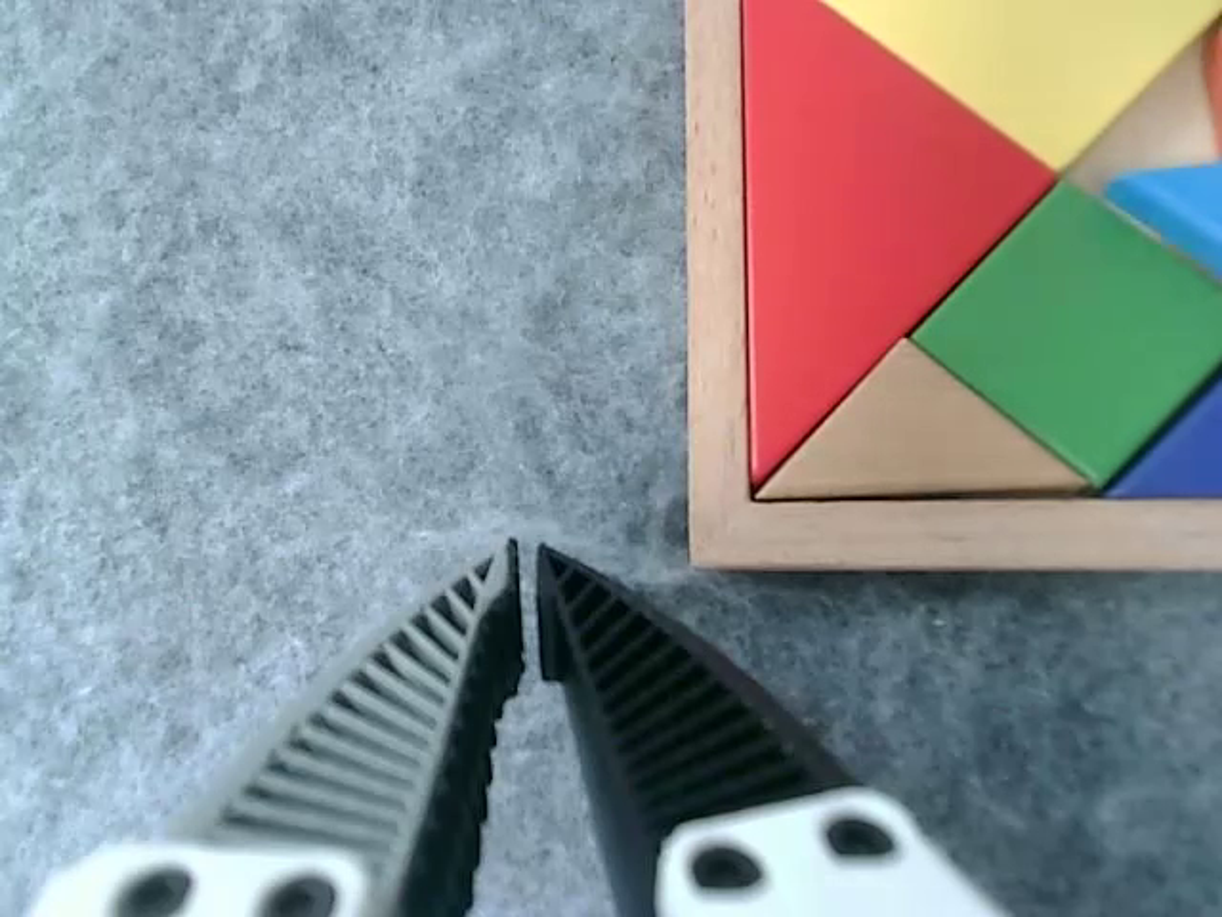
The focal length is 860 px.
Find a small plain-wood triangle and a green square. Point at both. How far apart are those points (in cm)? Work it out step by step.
Small plain-wood triangle: at (919, 438), depth ~ 13.2 cm
Green square: at (1081, 327), depth ~ 13.1 cm
Offset across the image ~ 2.9 cm
Depth offset = 13.2 - 13.1 = 0.1 cm
Total distance = sqrt(offset across the image**2 + depth offset**2) = sqrt(2.9**2 + 0.1**2) = 2.9 cm
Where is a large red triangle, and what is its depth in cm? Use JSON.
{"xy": [841, 230], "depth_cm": 14.0}
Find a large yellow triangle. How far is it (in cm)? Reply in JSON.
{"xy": [1030, 60], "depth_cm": 14.1}
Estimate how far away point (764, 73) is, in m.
0.148
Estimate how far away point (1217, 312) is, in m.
0.128
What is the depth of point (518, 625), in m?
0.125
